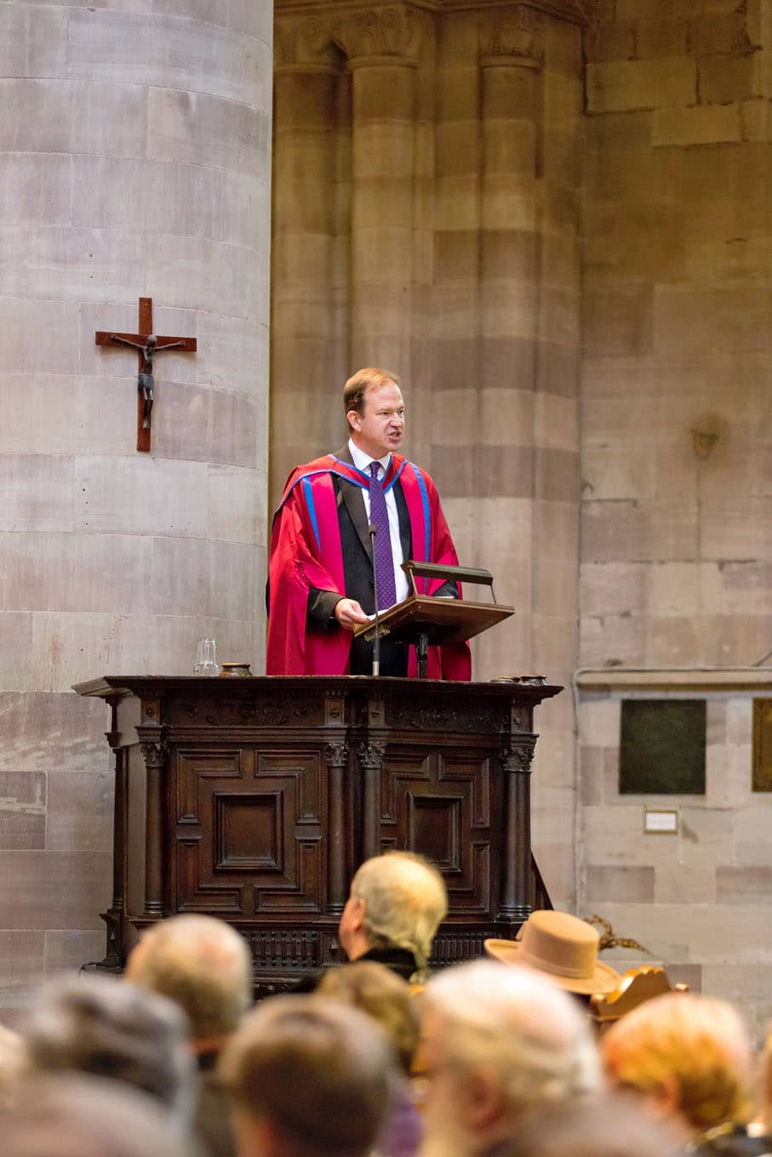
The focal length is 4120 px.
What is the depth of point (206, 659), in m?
16.562
